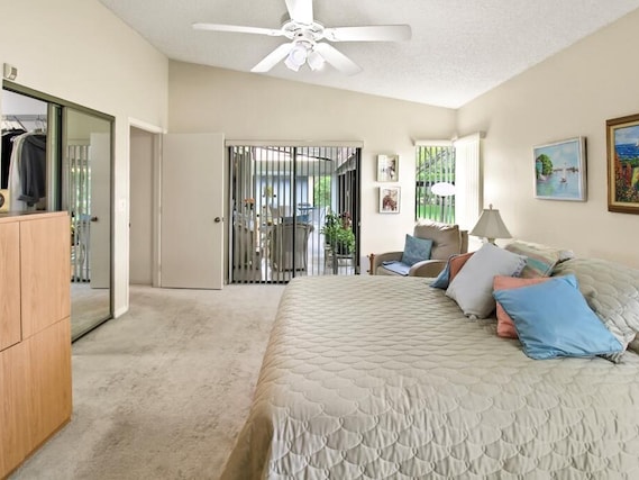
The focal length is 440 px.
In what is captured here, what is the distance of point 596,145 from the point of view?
301 cm

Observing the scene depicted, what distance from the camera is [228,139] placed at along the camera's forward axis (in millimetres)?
5964

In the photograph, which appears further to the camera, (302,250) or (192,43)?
(302,250)

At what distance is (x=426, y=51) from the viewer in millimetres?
3950

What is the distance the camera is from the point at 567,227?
3350mm

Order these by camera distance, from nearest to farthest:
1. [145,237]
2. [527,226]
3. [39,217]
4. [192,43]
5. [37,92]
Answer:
[39,217] < [37,92] < [527,226] < [192,43] < [145,237]

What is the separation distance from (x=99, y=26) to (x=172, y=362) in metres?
3.03

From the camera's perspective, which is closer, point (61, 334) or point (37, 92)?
point (61, 334)

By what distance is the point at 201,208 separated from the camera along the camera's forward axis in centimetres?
580

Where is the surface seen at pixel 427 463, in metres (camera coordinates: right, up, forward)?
(0.30, -0.63, 1.25)

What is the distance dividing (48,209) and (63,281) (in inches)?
53.9

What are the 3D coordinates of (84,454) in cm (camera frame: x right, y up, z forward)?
(-111, -101, 206)

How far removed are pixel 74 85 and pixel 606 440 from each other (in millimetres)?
4034

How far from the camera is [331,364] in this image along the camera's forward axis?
4.99ft

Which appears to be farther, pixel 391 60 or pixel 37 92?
pixel 391 60

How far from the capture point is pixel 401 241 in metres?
6.12

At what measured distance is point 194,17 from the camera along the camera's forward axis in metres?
4.14

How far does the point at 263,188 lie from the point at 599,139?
4.12 m

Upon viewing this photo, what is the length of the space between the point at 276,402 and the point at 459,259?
6.08 feet

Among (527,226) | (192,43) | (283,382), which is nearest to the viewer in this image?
(283,382)

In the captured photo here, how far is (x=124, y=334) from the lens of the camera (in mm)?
3889

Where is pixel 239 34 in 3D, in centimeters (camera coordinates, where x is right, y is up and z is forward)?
(-81, 208, 444)

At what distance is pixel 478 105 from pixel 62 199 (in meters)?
4.41
